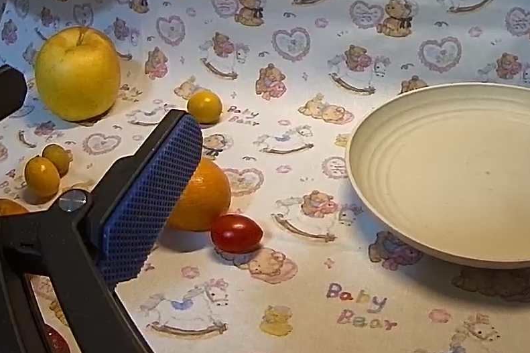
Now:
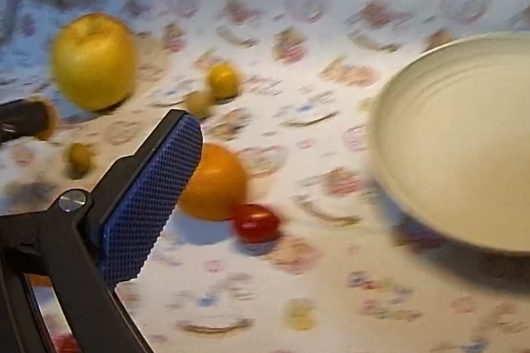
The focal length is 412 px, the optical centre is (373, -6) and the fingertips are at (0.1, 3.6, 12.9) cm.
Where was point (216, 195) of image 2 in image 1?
[198, 206]
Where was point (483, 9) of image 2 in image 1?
[457, 58]
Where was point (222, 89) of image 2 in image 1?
[204, 114]
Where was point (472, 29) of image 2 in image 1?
[445, 77]
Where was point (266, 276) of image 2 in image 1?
[243, 284]
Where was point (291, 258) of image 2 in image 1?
[268, 269]
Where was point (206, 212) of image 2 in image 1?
[185, 222]
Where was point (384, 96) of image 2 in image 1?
[363, 131]
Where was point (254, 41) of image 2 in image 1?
[237, 75]
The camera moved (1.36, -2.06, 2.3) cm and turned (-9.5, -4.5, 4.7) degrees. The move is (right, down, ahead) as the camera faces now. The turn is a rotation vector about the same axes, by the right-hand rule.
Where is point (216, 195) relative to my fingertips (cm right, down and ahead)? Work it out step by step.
In image 1: (198, 206)
Lens distortion: significant, but it mostly cancels in the depth
Corrected for the turn = (198, 206) rotated by (9.5, 4.5, -4.7) degrees = (259, 132)
Shift in y = 132 - 195 = -63 px
Pixels from centre = 132 - (-6) = 138 px
Depth = (focal length * move down - pixels from centre * move ahead) / shift = (412 * (-2.06) - 138 * 2.3) / (-63) = (-848.72 - 317.4) / (-63) = -1166.12 / (-63) = 18.5 cm
Right of the camera ≈ -8.2 cm
Down from the camera ≈ 10.5 cm
Offset = (right, down, depth) - fingertips = (-8.2, 10.5, 18.5) - (0.1, 3.6, 12.9) = (-8.3, 6.9, 5.6) cm
Is that point where the fingertips would close? no
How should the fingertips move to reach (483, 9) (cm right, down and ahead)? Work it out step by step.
In image 1: (457, 58)
Lens distortion: too large to triangulate
Depth ≈ 31.8 cm
Right of the camera ≈ 8.7 cm
Down from the camera ≈ 1.2 cm
Offset = (right, down, depth) - fingertips = (8.7, 1.2, 31.8) - (0.1, 3.6, 12.9) = (8.6, -2.4, 18.9) cm
Is that point where the fingertips would close? no
